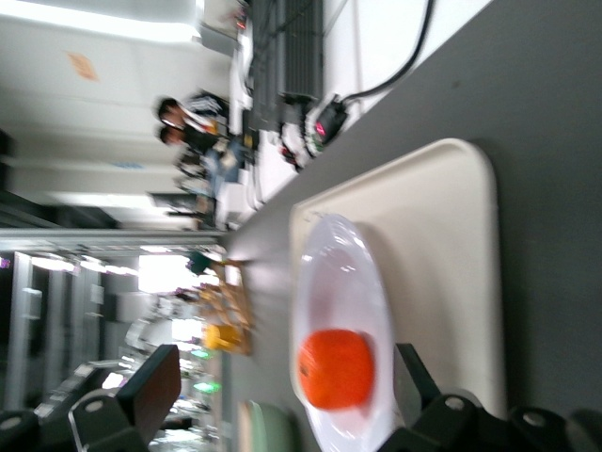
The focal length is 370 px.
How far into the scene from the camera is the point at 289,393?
582mm

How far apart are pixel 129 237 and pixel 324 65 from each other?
1.188 metres

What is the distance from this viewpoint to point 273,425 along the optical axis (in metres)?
0.547

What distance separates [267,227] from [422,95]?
0.548 metres

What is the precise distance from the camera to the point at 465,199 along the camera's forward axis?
213mm

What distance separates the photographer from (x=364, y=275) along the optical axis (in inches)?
12.96

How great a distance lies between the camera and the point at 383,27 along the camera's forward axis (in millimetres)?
334

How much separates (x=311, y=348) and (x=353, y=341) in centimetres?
3.8

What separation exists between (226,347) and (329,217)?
0.757 metres

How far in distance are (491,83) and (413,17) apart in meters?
0.122

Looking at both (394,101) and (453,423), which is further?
(394,101)

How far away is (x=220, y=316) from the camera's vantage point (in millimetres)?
1110

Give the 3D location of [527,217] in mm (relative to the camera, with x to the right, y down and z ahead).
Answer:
(109, -5, 176)

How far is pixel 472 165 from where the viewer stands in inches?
8.07

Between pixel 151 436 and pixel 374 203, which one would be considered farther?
pixel 374 203

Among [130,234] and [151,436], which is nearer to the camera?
[151,436]

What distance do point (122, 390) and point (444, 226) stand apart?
0.634 ft

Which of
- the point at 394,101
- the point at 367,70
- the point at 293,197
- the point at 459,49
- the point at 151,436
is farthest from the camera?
the point at 293,197

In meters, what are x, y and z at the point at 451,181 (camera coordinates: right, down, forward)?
(0.091, -0.028, 0.223)

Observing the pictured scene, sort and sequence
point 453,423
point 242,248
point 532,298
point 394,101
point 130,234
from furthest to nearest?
1. point 130,234
2. point 242,248
3. point 394,101
4. point 532,298
5. point 453,423

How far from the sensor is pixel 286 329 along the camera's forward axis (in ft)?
1.991

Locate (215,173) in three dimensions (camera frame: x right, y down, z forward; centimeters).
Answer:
(-31.9, -19.2, 131.0)

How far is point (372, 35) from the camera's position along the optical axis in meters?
0.355
